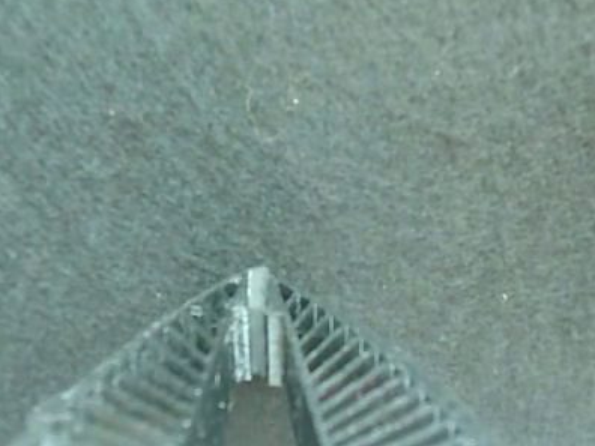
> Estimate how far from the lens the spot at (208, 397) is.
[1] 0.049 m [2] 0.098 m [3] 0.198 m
[2] 0.098 m
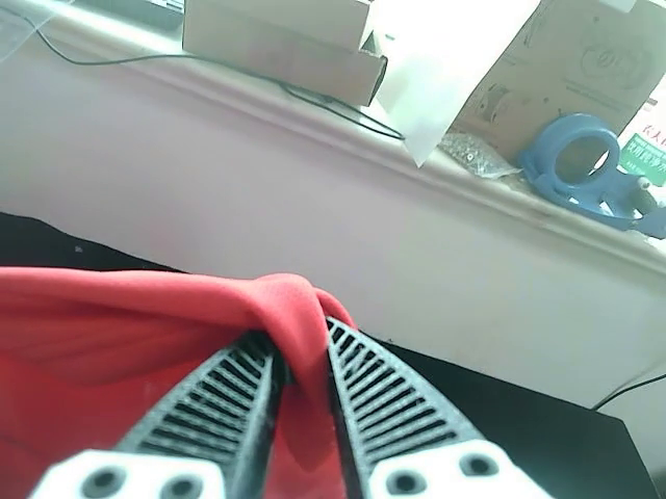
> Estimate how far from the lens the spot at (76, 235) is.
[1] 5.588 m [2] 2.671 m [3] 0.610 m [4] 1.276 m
[3] 0.610 m
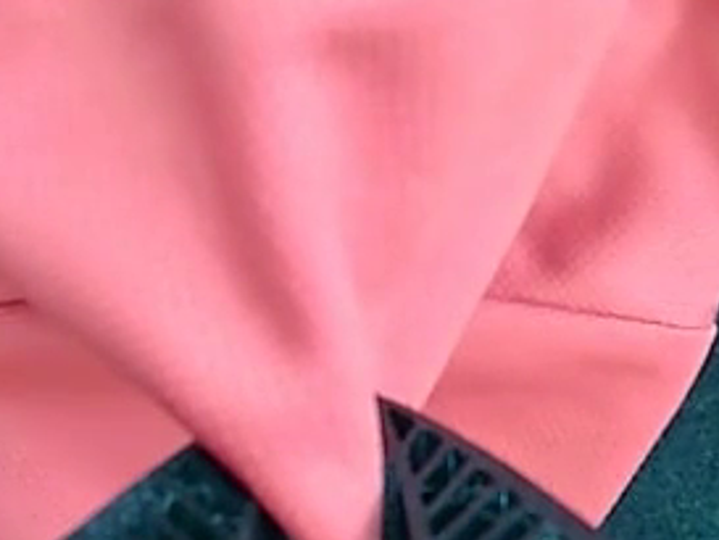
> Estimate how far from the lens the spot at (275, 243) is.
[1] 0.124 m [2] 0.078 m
[1] 0.124 m
